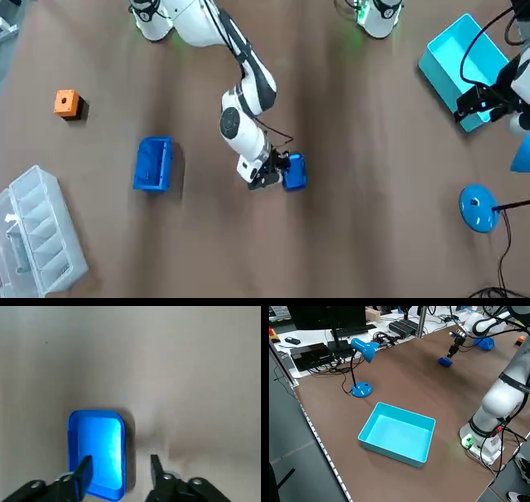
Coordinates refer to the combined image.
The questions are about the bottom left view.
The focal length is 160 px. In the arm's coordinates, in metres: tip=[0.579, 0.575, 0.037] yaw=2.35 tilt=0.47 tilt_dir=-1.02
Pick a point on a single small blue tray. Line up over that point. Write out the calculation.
Single small blue tray: at (98, 444)
Going straight down, the gripper lands at: (137, 449)
Offset right in the image ≈ -0.057 m
Offset up in the image ≈ 0.000 m
Image right, in the arm's axes = (cos(yaw), sin(yaw)) = (cos(2.35), sin(2.35)) = (-0.703, 0.711)
Image up, in the arm's axes = (-sin(yaw), cos(yaw)) = (-0.711, -0.703)
Move = offset right × image right + offset up × image up = -0.057 × (-0.703, 0.711) + 0.000 × (-0.711, -0.703) = (0.040, -0.041) m
Goal = tip + move = (0.579, 0.575) + (0.040, -0.041) = (0.619, 0.534) m
Length of the move = √(0.040² + (-0.041)²) = 0.057 m
Lined up to begin with (within 0.02 m)? 0.057 ≥ 0.02, so no
